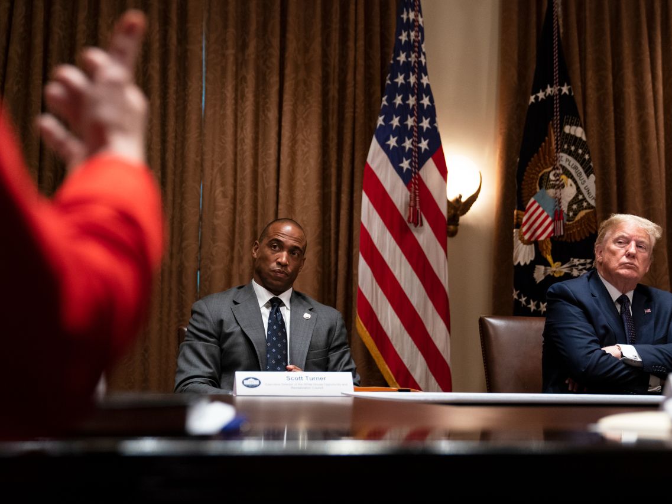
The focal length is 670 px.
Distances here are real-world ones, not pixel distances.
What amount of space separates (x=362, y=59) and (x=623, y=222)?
2.12 meters

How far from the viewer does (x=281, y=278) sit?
3.50m

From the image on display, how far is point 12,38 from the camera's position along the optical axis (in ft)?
14.1

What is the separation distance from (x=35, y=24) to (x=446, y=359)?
3346mm

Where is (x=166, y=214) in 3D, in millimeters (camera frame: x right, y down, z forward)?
(-1092, -240, 4359)

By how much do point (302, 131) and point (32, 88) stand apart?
172 centimetres

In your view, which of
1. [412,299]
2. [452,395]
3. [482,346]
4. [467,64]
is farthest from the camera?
[467,64]

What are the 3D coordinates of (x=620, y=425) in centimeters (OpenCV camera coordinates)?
(37, 22, 86)

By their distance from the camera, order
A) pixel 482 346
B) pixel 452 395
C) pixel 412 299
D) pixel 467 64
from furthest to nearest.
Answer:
1. pixel 467 64
2. pixel 412 299
3. pixel 482 346
4. pixel 452 395

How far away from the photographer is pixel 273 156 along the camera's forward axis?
4.48 metres

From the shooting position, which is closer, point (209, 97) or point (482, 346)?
point (482, 346)

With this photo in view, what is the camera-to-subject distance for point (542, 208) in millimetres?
4239

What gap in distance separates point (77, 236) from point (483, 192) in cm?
451

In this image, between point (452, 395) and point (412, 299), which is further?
point (412, 299)

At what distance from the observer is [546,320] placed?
3.13 metres

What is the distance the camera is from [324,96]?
4612 millimetres

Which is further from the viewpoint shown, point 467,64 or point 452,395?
point 467,64

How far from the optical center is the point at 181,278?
4.35 meters

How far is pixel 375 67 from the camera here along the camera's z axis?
15.2 feet

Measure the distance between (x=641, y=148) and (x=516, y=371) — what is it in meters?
2.36

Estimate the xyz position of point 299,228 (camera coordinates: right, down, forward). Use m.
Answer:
(-0.20, -0.13, 3.70)

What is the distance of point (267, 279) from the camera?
3506mm

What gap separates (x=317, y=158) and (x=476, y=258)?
134 centimetres
